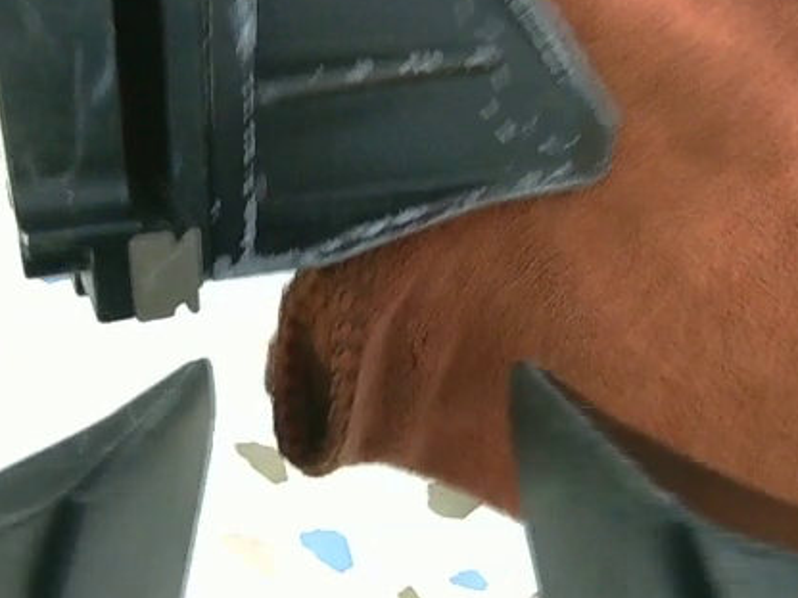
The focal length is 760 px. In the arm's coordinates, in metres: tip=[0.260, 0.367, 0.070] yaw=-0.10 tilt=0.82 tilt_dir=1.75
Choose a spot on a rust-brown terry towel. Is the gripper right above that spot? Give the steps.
Rust-brown terry towel: pixel (749, 296)
Going straight down, the gripper lands at: (423, 336)
Error right in the picture ≈ 0.077 m
Error up in the picture ≈ 0.016 m
Picture right, in the arm's axes = (cos(yaw), sin(yaw)) = (cos(-0.10), sin(-0.10)) = (0.995, -0.100)
Picture up, in the arm's axes = (-sin(yaw), cos(yaw)) = (0.100, 0.995)
Move = error right × picture right + error up × picture up = 0.077 × (0.995, -0.100) + 0.016 × (0.100, 0.995) = (0.078, 0.008) m
Goal = tip + move = (0.260, 0.367) + (0.078, 0.008) = (0.338, 0.375) m
Distance to move = √(0.078² + 0.008²) = 0.078 m
Lined up (within 0.02 m)? 0.078 ≥ 0.02, so no
